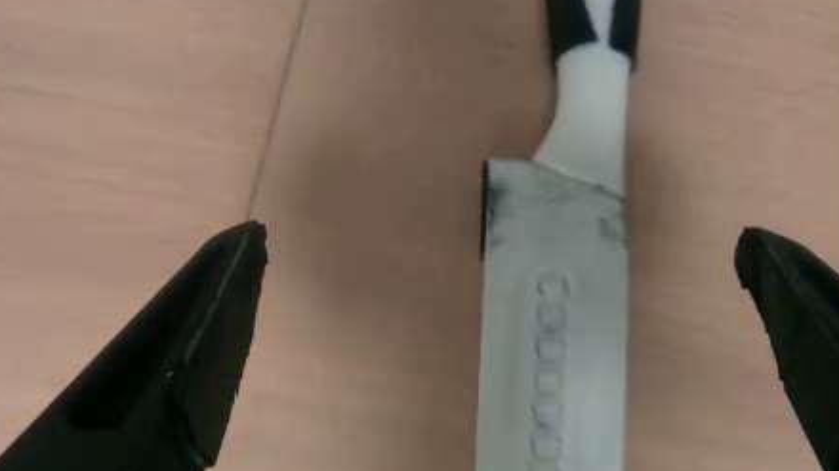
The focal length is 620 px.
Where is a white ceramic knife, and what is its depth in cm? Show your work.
Pixel: (553, 342)
Opposite edges: (484, 249), (627, 254)
Size in the image = √((627 − 484)² + (254 − 249)²) = 143 px
Actual size ≈ 4.4 cm
Distance = focal length × actual size ÷ size in the image = 620 × 4.4 ÷ 143 = 19.1 cm
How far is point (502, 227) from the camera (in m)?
0.197
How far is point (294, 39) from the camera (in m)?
0.223
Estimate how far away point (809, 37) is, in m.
0.224
